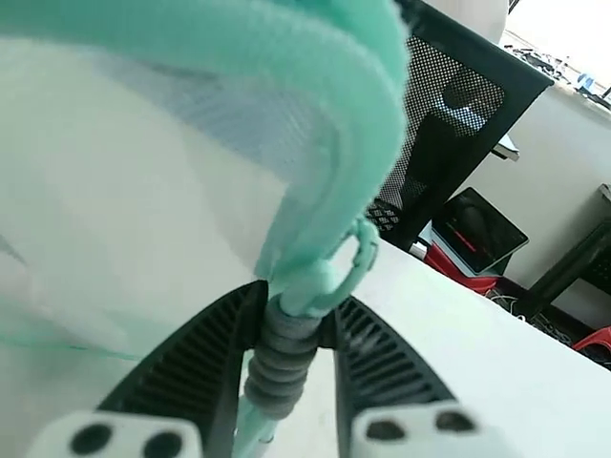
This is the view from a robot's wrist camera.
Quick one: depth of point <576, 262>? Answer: In camera coordinates, point <576, 262> has a depth of 2.106 metres.
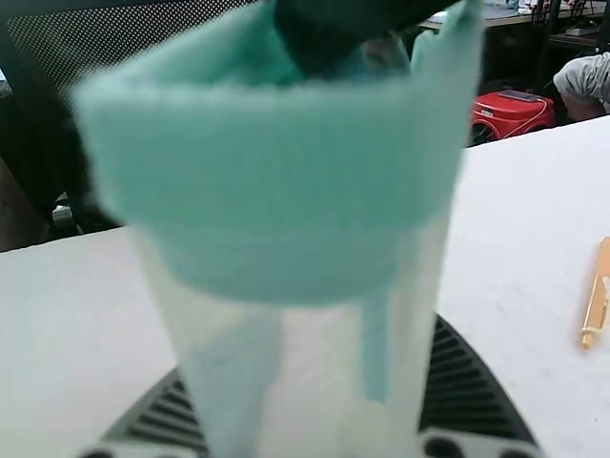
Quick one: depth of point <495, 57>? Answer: In camera coordinates, point <495, 57> has a depth of 2.026 metres.
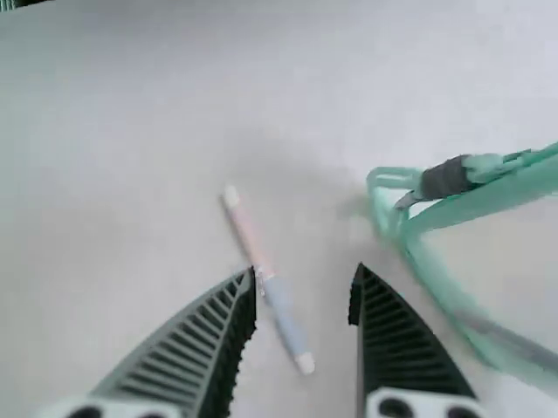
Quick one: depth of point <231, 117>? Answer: In camera coordinates, point <231, 117> has a depth of 0.313 metres.
